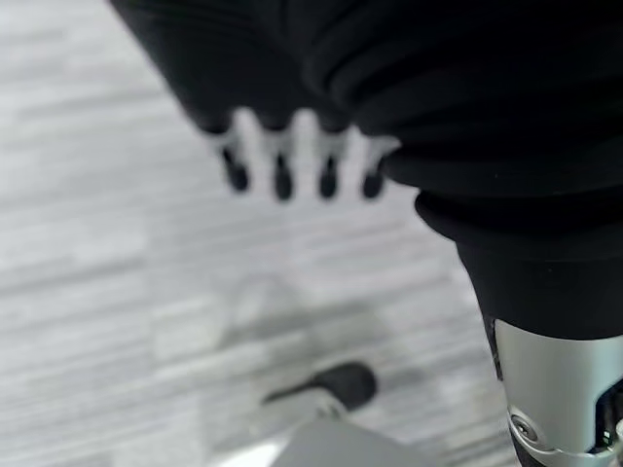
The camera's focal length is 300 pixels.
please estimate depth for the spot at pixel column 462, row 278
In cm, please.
56.7

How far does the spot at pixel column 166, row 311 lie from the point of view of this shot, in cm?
49.4

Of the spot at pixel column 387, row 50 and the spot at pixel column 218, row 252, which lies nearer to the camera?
spot at pixel column 387, row 50

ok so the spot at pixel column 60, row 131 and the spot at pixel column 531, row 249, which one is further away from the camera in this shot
spot at pixel column 60, row 131

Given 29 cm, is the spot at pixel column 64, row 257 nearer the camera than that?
nope

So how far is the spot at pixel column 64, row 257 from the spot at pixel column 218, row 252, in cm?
24.6

